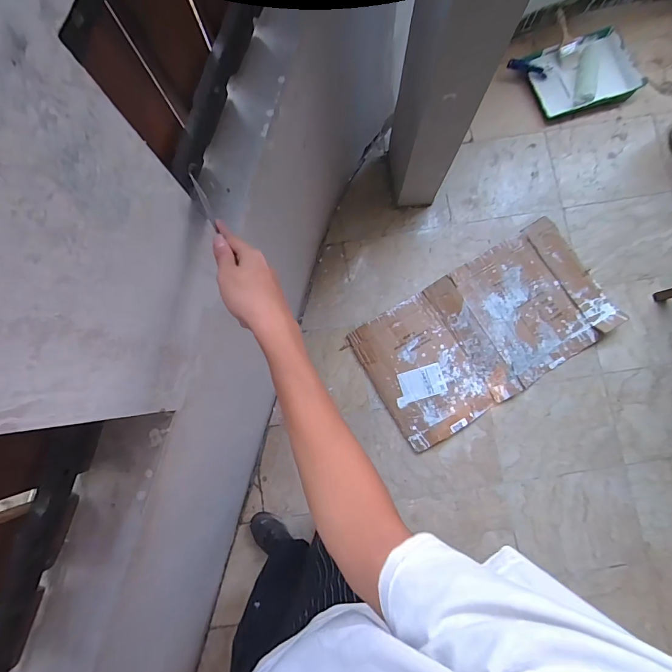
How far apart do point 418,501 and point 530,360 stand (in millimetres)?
616

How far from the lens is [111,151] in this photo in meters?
0.29

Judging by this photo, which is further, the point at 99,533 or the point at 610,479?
the point at 610,479

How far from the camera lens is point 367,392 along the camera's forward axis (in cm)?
132.4

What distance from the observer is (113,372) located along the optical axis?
380 millimetres

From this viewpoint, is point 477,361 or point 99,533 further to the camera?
point 477,361

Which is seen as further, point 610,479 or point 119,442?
point 610,479

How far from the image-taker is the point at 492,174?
54.19 inches

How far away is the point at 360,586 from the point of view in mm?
320

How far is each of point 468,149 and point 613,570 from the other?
149.4cm

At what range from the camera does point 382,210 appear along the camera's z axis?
1394 millimetres

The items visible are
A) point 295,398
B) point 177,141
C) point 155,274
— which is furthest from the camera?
point 177,141

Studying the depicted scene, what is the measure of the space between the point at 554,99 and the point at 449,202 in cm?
51.4

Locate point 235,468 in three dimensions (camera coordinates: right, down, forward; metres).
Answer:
(-0.336, 0.444, 1.271)

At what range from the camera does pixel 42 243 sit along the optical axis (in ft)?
0.85

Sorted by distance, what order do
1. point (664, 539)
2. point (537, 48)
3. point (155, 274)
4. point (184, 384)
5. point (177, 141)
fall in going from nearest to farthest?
point (155, 274)
point (177, 141)
point (184, 384)
point (664, 539)
point (537, 48)

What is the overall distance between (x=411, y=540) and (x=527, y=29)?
6.024 ft

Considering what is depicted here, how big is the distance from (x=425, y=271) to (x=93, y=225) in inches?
46.35

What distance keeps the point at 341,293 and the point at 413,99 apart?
0.63 metres

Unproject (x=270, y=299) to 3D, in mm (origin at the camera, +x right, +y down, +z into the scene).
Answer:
(-64, -35, 373)

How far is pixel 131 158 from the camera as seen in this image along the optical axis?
31.5cm

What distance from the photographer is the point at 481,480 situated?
4.181ft

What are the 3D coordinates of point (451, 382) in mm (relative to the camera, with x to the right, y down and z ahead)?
(395, 159, 1297)
